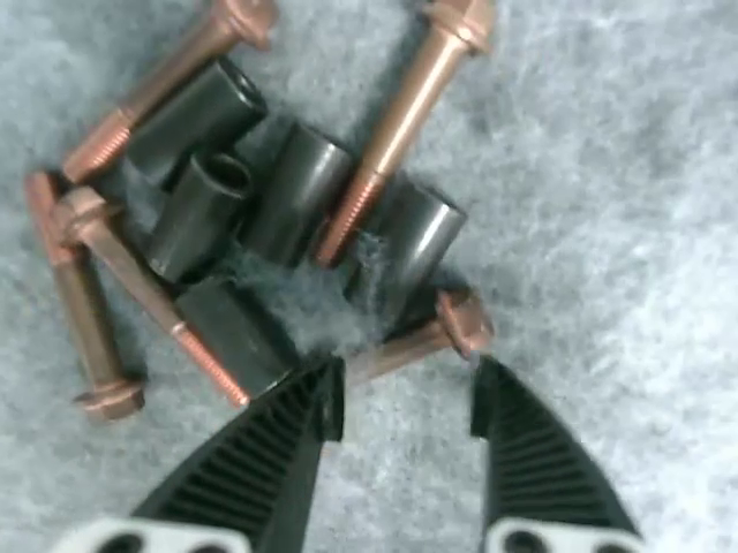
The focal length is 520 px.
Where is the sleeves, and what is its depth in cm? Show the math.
Position in the image: (298, 194)
Edges: (267, 258), (327, 138)
Apparent size = √((327 - 267)² + (258 - 138)²) = 134 px
Physical size ≈ 3.3 cm
Distance from the camera = focal length × physical size / apparent size = 520 × 3.3 / 134 = 12.8 cm
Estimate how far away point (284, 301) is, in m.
0.145
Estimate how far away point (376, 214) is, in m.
0.134
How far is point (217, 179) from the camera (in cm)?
12.8
